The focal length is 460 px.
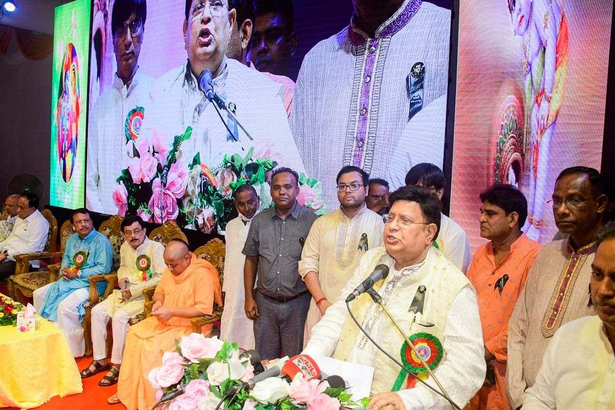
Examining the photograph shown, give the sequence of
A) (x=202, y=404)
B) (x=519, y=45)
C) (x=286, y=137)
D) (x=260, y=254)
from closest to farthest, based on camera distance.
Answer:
1. (x=202, y=404)
2. (x=519, y=45)
3. (x=260, y=254)
4. (x=286, y=137)

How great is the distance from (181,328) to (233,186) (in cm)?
147

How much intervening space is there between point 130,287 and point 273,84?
2214 mm

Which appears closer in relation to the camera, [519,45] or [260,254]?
[519,45]

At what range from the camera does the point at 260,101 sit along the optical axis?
13.6 feet

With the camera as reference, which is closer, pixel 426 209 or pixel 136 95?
pixel 426 209

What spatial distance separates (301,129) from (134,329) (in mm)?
2060

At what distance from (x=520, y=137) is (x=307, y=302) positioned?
68.9 inches

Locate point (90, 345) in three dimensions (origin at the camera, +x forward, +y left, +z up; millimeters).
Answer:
(4211, 2003, -1298)

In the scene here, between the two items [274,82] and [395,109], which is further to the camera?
[274,82]

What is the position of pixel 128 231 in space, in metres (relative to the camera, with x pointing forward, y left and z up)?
(4.13, 1.62, -0.24)

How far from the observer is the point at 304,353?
167cm

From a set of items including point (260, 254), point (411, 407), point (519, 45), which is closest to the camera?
point (411, 407)

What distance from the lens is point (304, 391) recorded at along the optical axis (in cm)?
111

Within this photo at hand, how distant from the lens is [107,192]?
5992mm

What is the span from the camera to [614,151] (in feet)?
7.84

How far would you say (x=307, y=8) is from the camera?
3.75 m

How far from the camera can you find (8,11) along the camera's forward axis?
24.1 ft

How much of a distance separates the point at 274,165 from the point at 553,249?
253 cm

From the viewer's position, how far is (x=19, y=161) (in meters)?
8.01

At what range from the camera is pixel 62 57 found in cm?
682

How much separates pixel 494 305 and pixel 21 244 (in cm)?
547

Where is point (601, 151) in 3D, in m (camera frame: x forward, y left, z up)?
(2.46, -1.59, 0.29)
